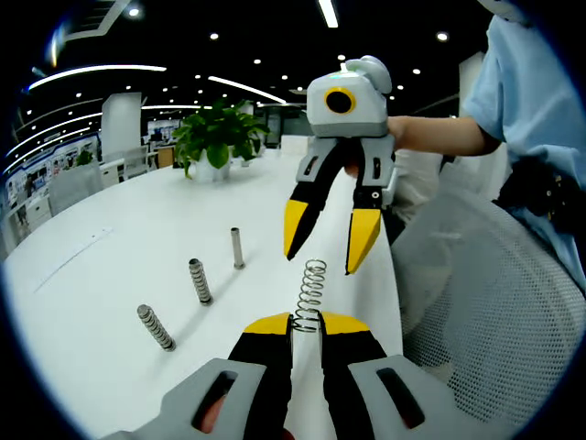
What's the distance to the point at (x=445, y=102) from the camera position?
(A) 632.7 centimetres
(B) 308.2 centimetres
(B)
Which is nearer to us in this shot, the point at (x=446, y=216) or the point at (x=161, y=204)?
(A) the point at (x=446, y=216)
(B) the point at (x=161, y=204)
(A)
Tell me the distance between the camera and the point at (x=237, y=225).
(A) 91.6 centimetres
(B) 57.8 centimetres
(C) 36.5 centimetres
(C)
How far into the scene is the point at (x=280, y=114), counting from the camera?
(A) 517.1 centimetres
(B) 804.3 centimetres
(A)
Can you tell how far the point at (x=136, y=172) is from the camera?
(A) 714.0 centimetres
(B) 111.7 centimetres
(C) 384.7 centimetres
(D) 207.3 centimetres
(D)
